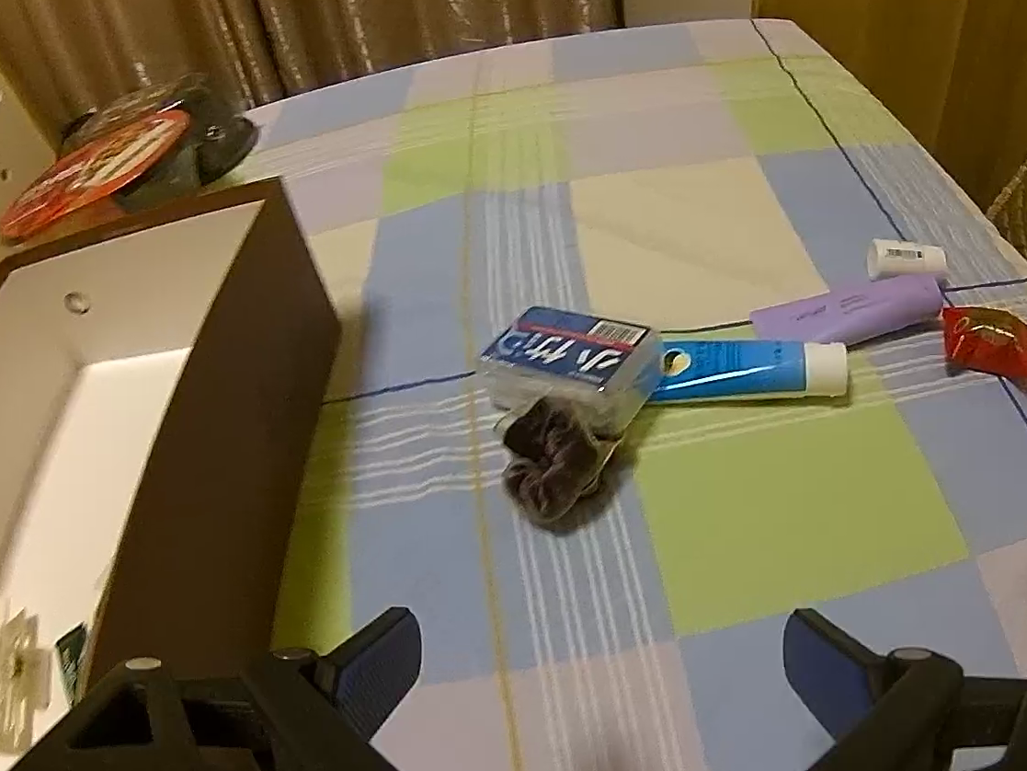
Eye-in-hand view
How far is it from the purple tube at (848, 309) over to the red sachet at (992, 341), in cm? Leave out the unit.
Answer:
8.7
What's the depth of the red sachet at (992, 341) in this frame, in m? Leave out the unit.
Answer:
0.338
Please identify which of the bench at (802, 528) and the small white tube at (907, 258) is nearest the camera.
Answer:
bench
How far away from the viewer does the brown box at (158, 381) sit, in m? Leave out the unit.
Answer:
0.400
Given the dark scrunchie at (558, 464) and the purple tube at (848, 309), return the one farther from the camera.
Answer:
purple tube
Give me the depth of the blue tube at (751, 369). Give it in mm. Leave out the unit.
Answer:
342
